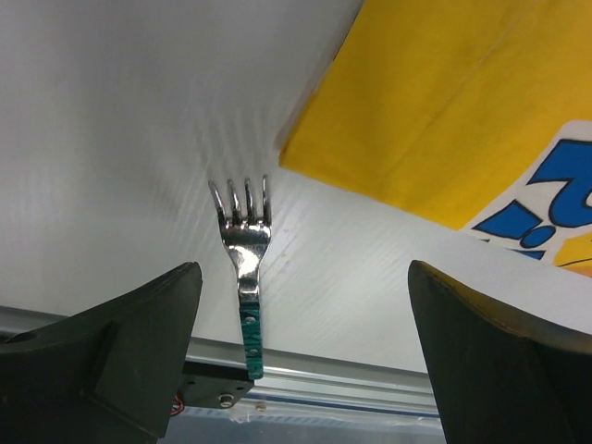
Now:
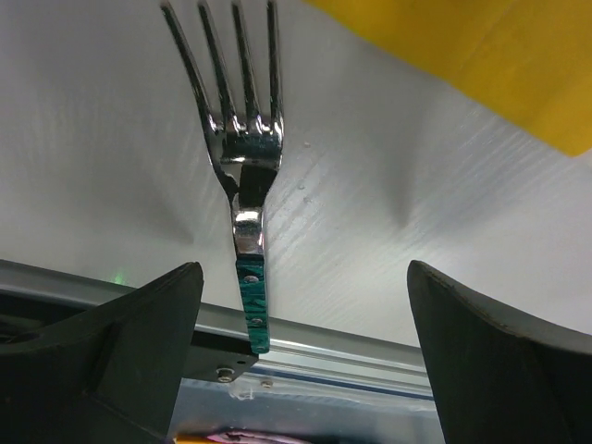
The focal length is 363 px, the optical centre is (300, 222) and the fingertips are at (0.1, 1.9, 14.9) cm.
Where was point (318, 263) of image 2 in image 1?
[299, 304]
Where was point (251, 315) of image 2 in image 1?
[249, 347]
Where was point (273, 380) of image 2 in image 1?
[266, 404]
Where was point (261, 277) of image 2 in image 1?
[257, 318]
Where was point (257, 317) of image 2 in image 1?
[254, 348]
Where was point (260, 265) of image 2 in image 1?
[257, 308]
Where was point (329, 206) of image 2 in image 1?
[304, 266]
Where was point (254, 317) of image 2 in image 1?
[252, 348]
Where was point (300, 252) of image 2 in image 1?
[285, 297]
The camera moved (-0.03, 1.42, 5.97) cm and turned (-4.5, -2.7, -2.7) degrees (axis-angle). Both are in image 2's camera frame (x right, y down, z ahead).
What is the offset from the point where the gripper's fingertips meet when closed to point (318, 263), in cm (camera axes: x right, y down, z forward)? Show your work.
Match in image 1: (299, 304)
Lens distortion: small
Without the rotation = (299, 304) rotated by (4.5, 2.7, 2.7) degrees = (313, 275)
Disparity in y = 275 - 263 = 12 px
Pixels from centre = 275 - 222 = 53 px
Depth = (focal length * move down - pixels from centre * move ahead) / disparity = (363 * 1.42 - 53 * 5.97) / 12 = (515.46 - 316.41) / 12 = 199.05 / 12 = 16.6 cm
Right of the camera = (x - centre x) * depth / focal length = (318 - 300) * 16.6 / 363 = 0.8 cm
Down from the camera = (y - centre y) * depth / focal length = (263 - 222) * 16.6 / 363 = 1.9 cm
Offset = (right, down, depth) - fingertips = (0.8, 1.9, 16.6) - (0.1, 1.9, 14.9) = (0.7, 0.0, 1.7) cm
Is that point where the fingertips would close? maybe
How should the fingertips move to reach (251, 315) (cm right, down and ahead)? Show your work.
Match in image 1: (249, 347)
Lens distortion: small
Without the rotation = (249, 347) rotated by (4.5, 2.7, 2.7) degrees = (262, 313)
Disparity in x = 262 - 251 = 11 px
Pixels from centre = 262 - 300 = -38 px
Depth = (focal length * move right - pixels from centre * move ahead) / disparity = (363 * (-0.03) - (-38) * 5.97) / 11 = (-10.89 - (-226.86)) / 11 = 215.97 / 11 = 19.6 cm
Right of the camera = (x - centre x) * depth / focal length = (251 - 300) * 19.6 / 363 = -2.6 cm
Down from the camera = (y - centre y) * depth / focal length = (315 - 222) * 19.6 / 363 = 5.0 cm
Offset = (right, down, depth) - fingertips = (-2.6, 5.0, 19.6) - (0.1, 1.9, 14.9) = (-2.7, 3.1, 4.7) cm
Is that point where the fingertips would close? no
